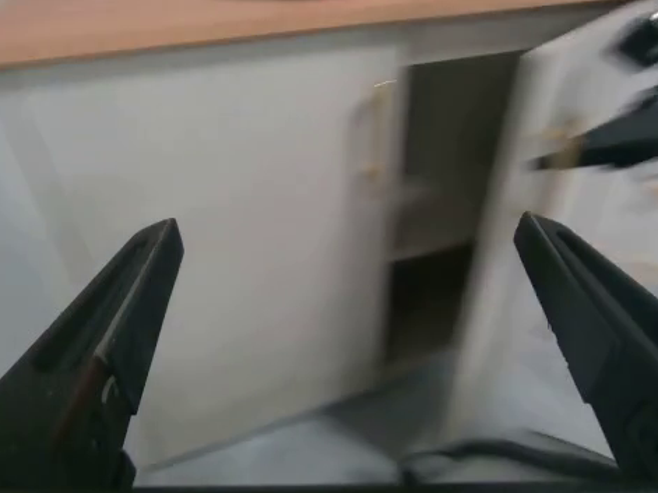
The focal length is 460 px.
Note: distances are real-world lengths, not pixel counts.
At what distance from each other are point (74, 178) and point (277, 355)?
0.40 meters

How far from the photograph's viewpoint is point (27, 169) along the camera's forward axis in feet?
1.30

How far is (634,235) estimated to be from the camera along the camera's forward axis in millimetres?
941

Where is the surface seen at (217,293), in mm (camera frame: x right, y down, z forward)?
(-146, 62, 589)

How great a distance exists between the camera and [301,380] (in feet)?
2.54

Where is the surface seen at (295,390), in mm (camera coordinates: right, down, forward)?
(-59, 251, 785)

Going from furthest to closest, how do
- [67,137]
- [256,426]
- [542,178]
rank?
[256,426], [542,178], [67,137]

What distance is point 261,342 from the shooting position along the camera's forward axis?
0.68 m

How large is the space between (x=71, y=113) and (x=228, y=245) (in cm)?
22.4

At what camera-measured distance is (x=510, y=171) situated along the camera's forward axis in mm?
482

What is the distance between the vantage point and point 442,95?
0.55 metres

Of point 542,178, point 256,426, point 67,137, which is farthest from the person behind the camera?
point 256,426

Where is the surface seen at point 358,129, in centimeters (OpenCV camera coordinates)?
(3.4, -13.6, 52.7)

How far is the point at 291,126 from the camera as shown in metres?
0.49

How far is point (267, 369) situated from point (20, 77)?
514 millimetres

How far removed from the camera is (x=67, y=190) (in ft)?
1.40

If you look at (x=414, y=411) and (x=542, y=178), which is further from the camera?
(x=414, y=411)

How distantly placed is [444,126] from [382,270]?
228mm

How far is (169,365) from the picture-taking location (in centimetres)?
62.9

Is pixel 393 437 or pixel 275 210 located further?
pixel 393 437

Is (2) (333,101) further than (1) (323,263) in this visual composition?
No

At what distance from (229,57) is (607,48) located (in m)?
0.36

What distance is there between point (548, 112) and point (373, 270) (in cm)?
32.4
